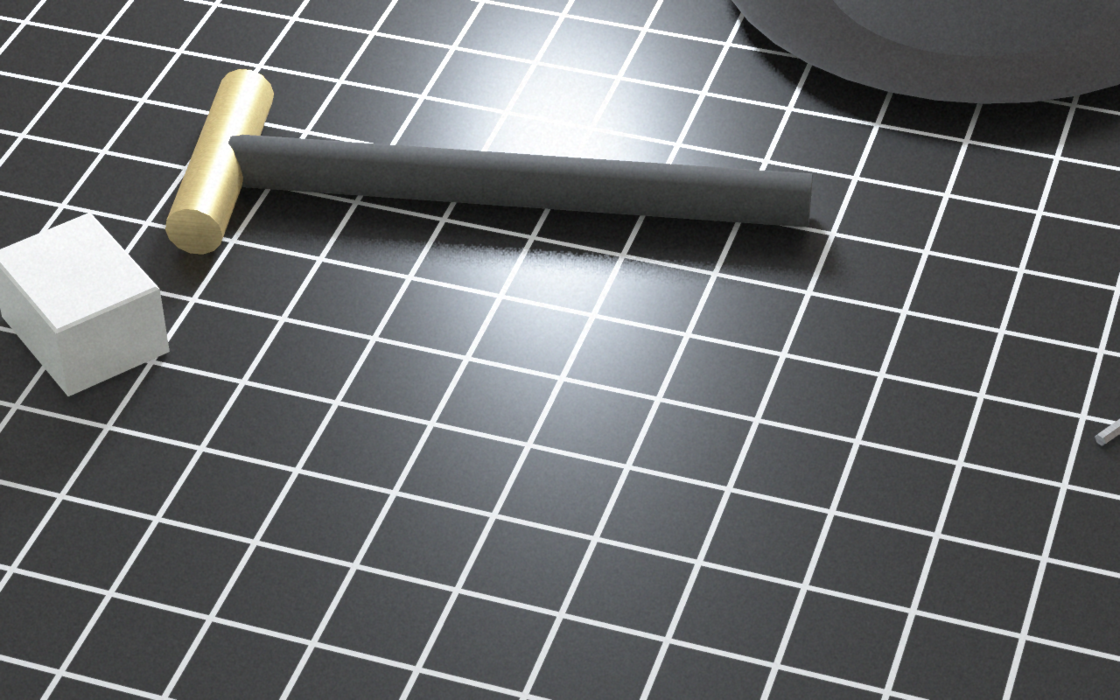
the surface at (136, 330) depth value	114 cm
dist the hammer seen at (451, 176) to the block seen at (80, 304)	19 cm
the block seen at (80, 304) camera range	113 cm
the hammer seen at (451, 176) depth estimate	122 cm
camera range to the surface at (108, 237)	116 cm
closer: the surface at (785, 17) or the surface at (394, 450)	the surface at (394, 450)
